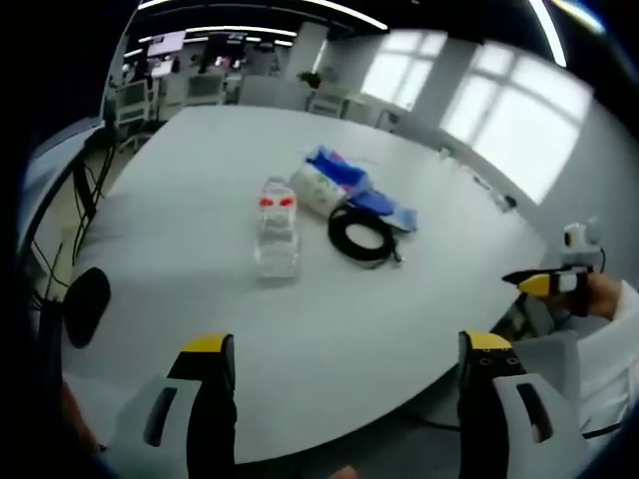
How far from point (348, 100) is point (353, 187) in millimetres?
3202

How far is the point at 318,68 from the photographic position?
3887 mm

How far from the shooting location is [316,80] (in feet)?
8.360

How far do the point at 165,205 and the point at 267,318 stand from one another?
0.829 ft

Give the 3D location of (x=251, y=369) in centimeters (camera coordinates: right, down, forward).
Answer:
(-8.3, 11.4, 15.8)

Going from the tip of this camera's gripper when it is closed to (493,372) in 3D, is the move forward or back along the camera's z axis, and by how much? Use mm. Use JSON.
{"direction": "back", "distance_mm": 69}

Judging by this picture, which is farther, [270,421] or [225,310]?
[225,310]

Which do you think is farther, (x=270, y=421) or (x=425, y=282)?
(x=425, y=282)

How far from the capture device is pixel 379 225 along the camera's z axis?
1.187 ft

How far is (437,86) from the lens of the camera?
2.239 meters

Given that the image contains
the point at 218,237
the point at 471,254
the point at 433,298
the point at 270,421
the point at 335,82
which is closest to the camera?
the point at 270,421

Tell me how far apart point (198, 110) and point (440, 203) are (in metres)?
1.045

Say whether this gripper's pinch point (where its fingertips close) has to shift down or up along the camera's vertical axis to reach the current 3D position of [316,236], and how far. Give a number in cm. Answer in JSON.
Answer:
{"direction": "up", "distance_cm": 6.5}

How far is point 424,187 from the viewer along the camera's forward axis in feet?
2.149

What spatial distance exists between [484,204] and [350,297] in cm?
100.3

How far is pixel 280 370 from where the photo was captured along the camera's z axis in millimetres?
168

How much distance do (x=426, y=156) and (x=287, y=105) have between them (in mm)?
956

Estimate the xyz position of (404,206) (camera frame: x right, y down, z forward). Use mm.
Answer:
(154, -96, 492)

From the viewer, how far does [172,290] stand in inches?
6.88

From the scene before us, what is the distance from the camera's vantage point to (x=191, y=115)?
561 millimetres

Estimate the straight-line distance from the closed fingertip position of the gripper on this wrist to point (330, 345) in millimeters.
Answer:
96

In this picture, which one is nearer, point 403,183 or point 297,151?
point 297,151

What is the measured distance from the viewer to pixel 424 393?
0.196m

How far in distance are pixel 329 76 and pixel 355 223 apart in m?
5.584

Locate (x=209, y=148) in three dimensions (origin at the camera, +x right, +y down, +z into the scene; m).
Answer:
(-0.325, -0.240, 0.406)

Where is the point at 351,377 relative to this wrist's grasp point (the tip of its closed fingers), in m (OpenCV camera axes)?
(0.013, 0.083, 0.060)

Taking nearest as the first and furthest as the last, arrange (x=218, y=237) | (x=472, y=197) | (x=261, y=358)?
(x=261, y=358) → (x=218, y=237) → (x=472, y=197)
